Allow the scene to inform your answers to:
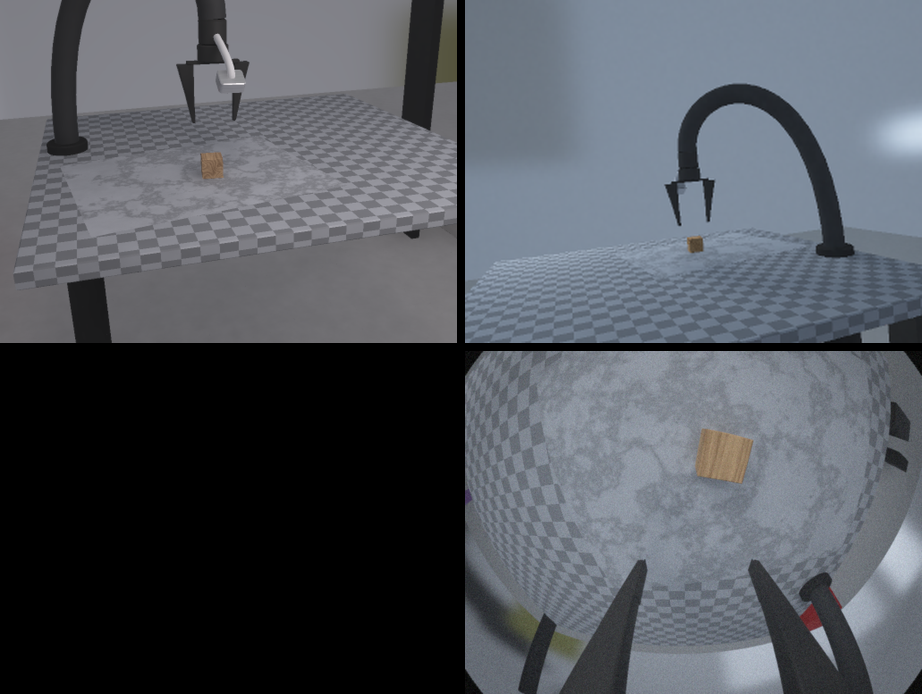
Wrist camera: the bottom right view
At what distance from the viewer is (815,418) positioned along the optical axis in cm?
13.7

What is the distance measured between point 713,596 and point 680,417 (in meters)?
0.290

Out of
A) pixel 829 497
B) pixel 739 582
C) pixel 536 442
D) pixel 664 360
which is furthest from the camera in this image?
pixel 739 582

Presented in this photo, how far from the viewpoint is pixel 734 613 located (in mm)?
342

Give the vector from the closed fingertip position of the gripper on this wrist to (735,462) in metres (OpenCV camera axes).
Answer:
(0.030, -0.081, 0.009)

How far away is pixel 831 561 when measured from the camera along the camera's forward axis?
277 mm

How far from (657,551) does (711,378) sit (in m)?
0.219

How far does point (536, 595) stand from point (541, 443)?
0.472 meters

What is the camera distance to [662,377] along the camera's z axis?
0.118 meters

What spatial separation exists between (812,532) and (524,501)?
46.7 cm

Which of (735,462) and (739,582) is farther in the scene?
(739,582)

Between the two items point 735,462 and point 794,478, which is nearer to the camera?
point 735,462

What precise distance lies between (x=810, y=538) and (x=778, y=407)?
20.6 cm

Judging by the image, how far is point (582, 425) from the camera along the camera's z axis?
0.440 feet

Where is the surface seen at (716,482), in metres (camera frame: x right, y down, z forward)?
(0.025, -0.044, 0.180)

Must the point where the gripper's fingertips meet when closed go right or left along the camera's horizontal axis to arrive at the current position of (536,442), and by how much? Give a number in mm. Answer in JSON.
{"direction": "left", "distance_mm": 207}

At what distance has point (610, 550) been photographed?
8.87 inches

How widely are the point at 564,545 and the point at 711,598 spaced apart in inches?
10.97

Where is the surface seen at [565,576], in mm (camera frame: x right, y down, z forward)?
(-258, 111, 261)

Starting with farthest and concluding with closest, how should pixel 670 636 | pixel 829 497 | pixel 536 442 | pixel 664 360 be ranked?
1. pixel 670 636
2. pixel 829 497
3. pixel 536 442
4. pixel 664 360

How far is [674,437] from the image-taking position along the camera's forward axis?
0.500 ft

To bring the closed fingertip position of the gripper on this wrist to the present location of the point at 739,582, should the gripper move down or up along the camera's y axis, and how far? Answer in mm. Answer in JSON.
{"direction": "down", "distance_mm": 73}

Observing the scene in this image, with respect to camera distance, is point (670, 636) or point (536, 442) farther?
point (670, 636)

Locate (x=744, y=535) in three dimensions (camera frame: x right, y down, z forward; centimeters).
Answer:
(6.9, 1.8, 22.1)

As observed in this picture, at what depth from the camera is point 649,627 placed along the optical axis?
1.220 feet

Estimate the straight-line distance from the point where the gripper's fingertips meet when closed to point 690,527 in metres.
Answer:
0.092

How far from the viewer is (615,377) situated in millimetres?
112
